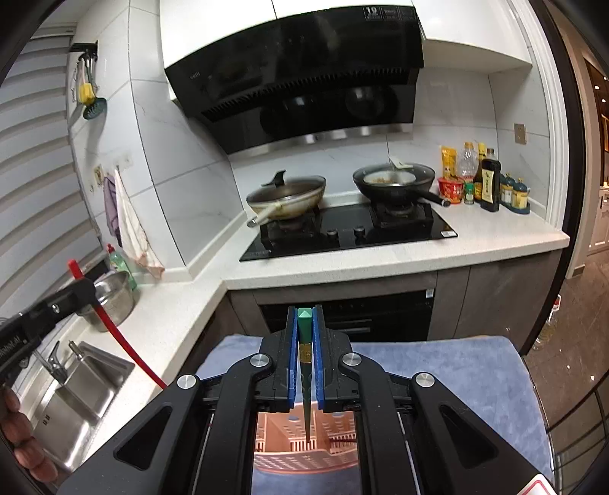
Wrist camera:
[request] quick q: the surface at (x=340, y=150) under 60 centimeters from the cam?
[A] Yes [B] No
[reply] [B] No
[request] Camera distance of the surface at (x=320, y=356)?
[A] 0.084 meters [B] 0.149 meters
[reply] [A] 0.084 meters
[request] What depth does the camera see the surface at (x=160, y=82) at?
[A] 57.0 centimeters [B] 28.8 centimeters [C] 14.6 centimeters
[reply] [A] 57.0 centimeters
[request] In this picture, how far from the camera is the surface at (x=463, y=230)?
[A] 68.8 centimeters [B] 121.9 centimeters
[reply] [A] 68.8 centimeters
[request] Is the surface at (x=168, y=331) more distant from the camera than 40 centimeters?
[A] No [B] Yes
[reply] [B] Yes
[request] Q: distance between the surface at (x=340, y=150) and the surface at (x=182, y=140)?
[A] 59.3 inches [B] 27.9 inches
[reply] [B] 27.9 inches
